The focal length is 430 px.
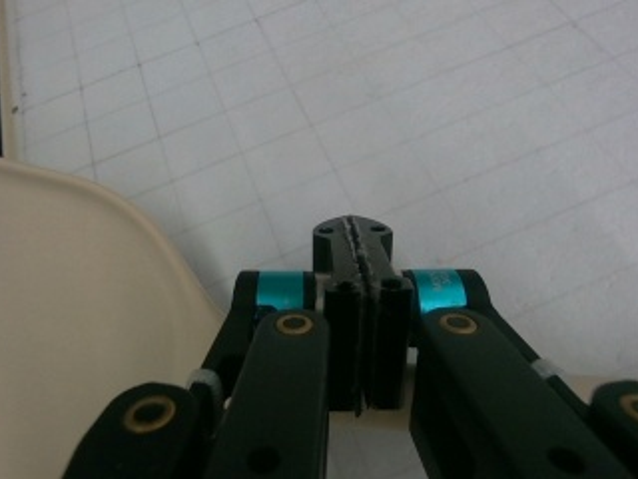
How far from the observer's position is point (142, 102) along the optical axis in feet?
0.497

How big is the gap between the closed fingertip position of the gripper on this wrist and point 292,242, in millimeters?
16

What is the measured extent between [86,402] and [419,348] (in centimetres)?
7.4

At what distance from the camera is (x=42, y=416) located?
92 mm

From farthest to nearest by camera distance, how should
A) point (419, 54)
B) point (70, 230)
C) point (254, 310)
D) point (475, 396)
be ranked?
point (419, 54)
point (70, 230)
point (254, 310)
point (475, 396)

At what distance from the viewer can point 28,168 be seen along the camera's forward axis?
0.401 ft

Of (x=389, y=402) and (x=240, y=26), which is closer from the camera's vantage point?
(x=389, y=402)

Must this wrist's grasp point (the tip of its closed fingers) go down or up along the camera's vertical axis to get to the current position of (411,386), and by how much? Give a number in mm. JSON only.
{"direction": "down", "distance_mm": 21}

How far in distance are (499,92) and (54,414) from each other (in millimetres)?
148

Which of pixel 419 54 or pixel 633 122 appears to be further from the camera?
pixel 419 54

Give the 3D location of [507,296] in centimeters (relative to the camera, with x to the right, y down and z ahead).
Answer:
(4.6, 1.4, 10.8)

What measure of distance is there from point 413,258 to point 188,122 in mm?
87

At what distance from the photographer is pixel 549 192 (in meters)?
0.120

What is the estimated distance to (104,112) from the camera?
0.498 ft

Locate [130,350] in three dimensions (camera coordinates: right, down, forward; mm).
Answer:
(-43, 25, 97)

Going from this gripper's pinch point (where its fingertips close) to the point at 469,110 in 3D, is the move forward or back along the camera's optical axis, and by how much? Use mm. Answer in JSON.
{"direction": "forward", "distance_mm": 22}

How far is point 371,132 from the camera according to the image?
5.30 inches

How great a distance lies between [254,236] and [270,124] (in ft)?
0.133

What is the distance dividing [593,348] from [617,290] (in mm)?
16

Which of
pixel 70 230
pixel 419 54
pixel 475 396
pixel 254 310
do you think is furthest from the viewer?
pixel 419 54

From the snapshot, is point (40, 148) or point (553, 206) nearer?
point (553, 206)

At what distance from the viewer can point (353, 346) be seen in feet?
0.245

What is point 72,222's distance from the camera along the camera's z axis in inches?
4.48

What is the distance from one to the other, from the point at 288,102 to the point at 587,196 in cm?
9.3

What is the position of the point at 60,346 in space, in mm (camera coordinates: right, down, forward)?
(-60, 25, 98)

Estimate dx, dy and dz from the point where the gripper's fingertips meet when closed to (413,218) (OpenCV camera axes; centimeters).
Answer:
(2.1, -1.2, 0.8)

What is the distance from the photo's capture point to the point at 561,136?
0.127m
